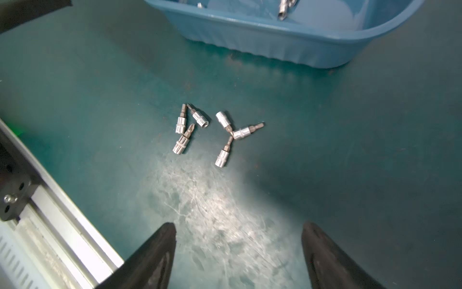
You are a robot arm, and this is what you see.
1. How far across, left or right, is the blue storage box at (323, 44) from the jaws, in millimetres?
right 65 mm
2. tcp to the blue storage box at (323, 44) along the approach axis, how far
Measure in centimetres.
roughly 8.6 cm
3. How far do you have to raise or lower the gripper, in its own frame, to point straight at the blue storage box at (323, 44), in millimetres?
up 95 mm
